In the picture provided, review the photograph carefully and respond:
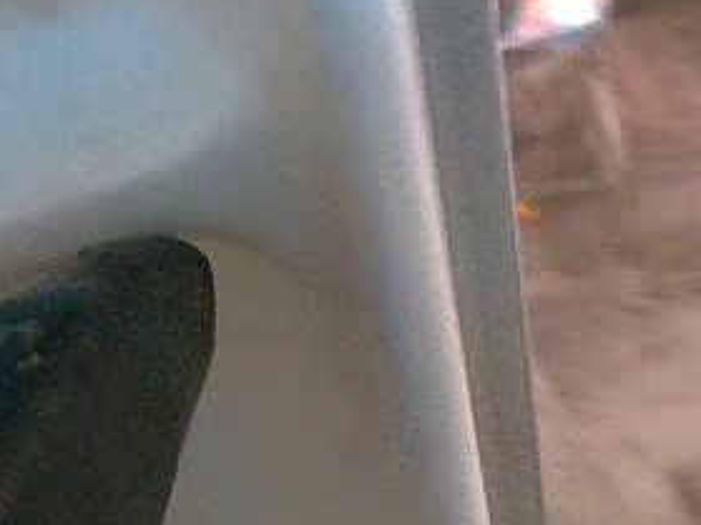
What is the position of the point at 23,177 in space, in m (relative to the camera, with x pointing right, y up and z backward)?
(-0.034, 0.009, -0.111)

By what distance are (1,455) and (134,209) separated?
4.9 centimetres

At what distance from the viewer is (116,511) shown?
78 millimetres

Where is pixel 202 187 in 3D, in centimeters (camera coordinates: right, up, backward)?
(-1.6, 0.8, -11.7)

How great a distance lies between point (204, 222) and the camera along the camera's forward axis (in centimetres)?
11.8

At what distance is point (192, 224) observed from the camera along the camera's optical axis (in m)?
0.12

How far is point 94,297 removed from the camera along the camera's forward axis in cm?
8.4

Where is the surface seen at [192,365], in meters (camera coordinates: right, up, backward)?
(-0.014, -0.009, -0.097)

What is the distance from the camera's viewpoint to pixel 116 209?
11.1cm

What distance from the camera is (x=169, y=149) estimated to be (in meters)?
0.12

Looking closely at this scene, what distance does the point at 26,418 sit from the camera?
2.72 inches

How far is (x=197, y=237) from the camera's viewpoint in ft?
0.39

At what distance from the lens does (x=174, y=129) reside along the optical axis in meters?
0.12
